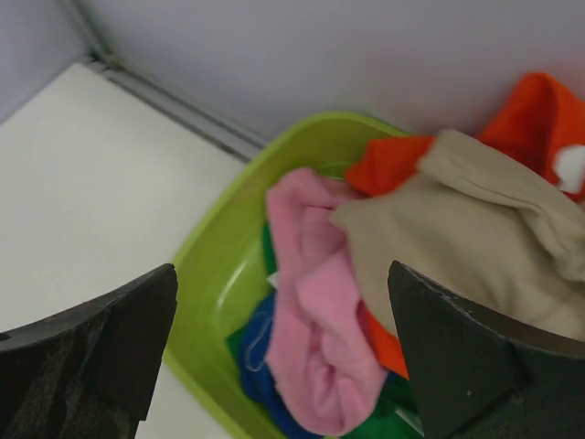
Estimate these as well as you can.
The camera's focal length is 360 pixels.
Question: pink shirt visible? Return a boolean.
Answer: True

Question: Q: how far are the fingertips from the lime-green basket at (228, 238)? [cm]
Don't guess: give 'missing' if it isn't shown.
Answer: 20.5 centimetres

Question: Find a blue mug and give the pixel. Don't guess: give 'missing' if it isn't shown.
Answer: missing

